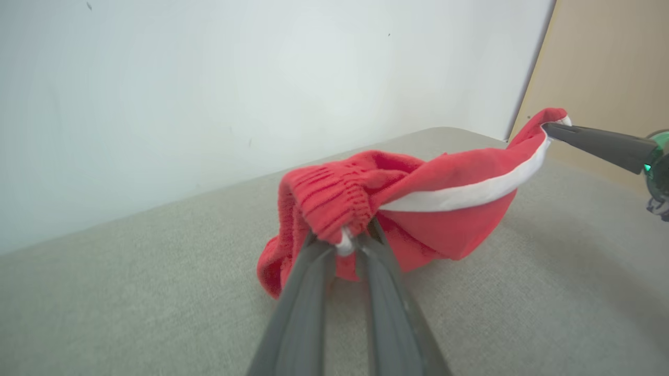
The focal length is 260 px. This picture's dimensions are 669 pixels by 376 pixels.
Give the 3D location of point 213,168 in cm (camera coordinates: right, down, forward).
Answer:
(-25.3, -6.1, 51.5)

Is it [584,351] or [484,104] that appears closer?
[584,351]

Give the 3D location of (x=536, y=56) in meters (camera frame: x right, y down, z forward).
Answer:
(0.899, -0.638, 1.085)

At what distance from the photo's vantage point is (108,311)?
0.19 metres

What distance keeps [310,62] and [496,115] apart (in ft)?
3.19

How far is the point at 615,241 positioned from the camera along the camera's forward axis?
30.4cm

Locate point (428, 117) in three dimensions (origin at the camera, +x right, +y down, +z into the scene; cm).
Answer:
(31.4, -27.5, 84.8)

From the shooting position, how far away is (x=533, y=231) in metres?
0.30

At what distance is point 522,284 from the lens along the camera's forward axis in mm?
239

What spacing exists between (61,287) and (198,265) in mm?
120

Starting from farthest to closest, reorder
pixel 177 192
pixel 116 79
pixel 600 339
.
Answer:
pixel 177 192 → pixel 116 79 → pixel 600 339

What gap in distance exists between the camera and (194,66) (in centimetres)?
42.7

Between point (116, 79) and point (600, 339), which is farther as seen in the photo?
point (116, 79)

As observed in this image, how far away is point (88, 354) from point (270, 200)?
229mm

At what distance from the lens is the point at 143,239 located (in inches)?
10.63

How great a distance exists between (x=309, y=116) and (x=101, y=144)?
0.39 metres

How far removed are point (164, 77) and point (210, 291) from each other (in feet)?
1.27

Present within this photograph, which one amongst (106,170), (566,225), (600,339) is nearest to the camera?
(600,339)

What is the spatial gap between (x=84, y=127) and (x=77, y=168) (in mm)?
68

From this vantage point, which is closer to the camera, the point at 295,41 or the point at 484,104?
the point at 295,41

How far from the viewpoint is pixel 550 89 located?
992 mm

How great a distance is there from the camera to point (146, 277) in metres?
0.22

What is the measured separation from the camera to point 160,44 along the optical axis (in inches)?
15.27
